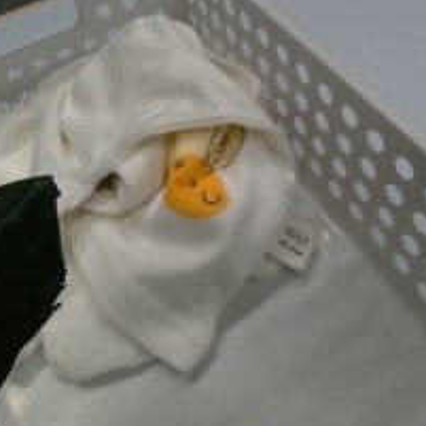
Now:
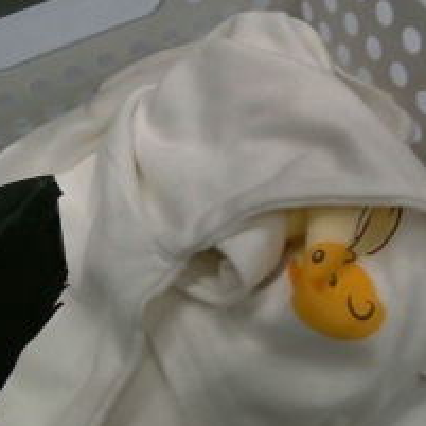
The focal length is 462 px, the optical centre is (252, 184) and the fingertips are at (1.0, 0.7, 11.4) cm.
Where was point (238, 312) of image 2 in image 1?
[133, 219]
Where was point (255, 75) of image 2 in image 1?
[142, 57]
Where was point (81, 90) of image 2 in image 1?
[23, 88]
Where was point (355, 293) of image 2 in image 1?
[208, 189]
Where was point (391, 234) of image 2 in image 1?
[237, 150]
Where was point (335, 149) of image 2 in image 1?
[194, 96]
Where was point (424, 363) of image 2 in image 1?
[271, 244]
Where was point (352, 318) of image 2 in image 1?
[205, 203]
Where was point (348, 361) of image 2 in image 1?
[206, 237]
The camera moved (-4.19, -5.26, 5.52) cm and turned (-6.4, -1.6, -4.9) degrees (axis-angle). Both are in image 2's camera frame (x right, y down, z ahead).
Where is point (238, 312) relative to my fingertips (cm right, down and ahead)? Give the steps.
Match in image 1: (133, 219)
Lens distortion: small
With the camera's turn undone = (133, 219) rotated by (6.4, 1.6, 4.9) degrees = (146, 158)
Disparity in y = 158 - 312 = -154 px
Pixels from centre = 158 - 184 = -26 px
Depth = (focal length * move down - pixels from centre * move ahead) / disparity = (462 * (-5.26) - (-26) * 5.52) / (-154) = (-2430.12 - (-143.52)) / (-154) = -2286.6 / (-154) = 14.8 cm
Right of the camera = (x - centre x) * depth / focal length = (238 - 252) * 14.8 / 462 = -0.4 cm
Down from the camera = (y - centre y) * depth / focal length = (312 - 184) * 14.8 / 462 = 4.1 cm
From the fingertips = (right, down, depth) - fingertips = (-0.4, 4.1, 14.8) - (1.0, 0.7, 11.4) = (-1.4, 3.4, 3.4) cm
Between the fingers? no
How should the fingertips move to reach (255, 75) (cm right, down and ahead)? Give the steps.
Match in image 1: (142, 57)
Lens distortion: small
With the camera's turn undone = (142, 57) rotated by (6.4, 1.6, 4.9) degrees = (165, -8)
Disparity in x = 165 - 255 = -90 px
Pixels from centre = 165 - 252 = -87 px
Depth = (focal length * move right - pixels from centre * move ahead) / disparity = (462 * (-4.19) - (-87) * 5.52) / (-90) = (-1935.78 - (-480.24)) / (-90) = -1455.54 / (-90) = 16.2 cm
Right of the camera = (x - centre x) * depth / focal length = (255 - 252) * 16.2 / 462 = 0.1 cm
Down from the camera = (y - centre y) * depth / focal length = (75 - 184) * 16.2 / 462 = -3.8 cm
From the fingertips = (right, down, depth) - fingertips = (0.1, -3.8, 16.2) - (1.0, 0.7, 11.4) = (-0.9, -4.5, 4.8) cm
Between the fingers? no
